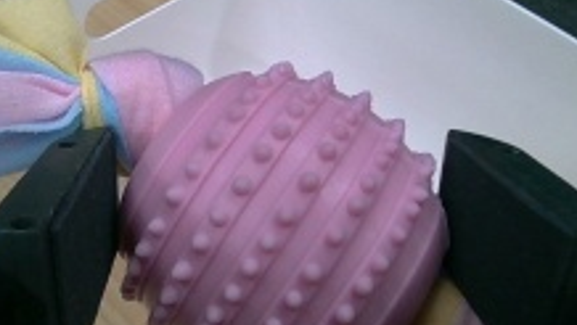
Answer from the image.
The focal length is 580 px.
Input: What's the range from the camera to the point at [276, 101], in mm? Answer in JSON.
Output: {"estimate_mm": 96}
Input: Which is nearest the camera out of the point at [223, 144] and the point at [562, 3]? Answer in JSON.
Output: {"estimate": "point at [223, 144]"}
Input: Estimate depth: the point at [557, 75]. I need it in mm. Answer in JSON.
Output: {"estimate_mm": 274}
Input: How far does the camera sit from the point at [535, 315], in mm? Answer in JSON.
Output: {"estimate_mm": 77}
